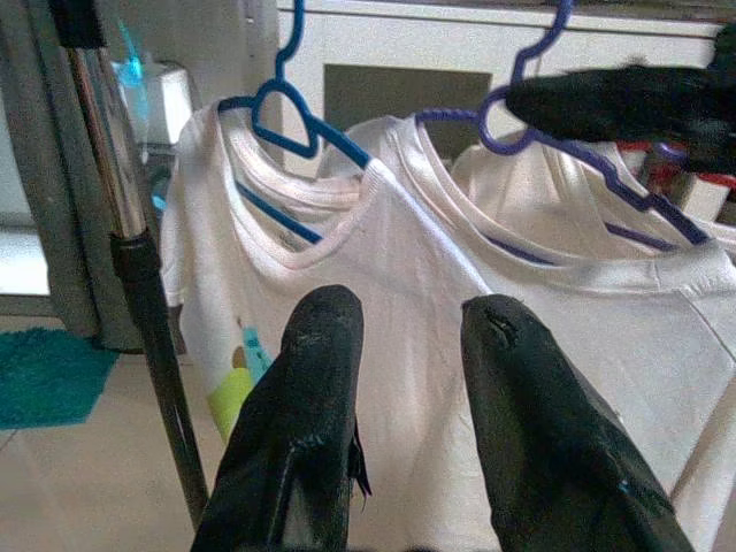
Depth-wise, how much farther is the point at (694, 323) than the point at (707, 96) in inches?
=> Around 3.2 in
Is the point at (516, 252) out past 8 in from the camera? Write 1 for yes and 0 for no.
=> 1
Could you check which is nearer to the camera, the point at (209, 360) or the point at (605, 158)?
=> The point at (605, 158)
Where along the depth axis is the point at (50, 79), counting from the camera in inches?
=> Around 35.3 in
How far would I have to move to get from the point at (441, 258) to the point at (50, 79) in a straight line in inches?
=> Around 39.5 in
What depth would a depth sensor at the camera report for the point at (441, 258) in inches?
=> Around 9.8 in
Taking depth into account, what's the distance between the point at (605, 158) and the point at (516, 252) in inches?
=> Around 3.6 in
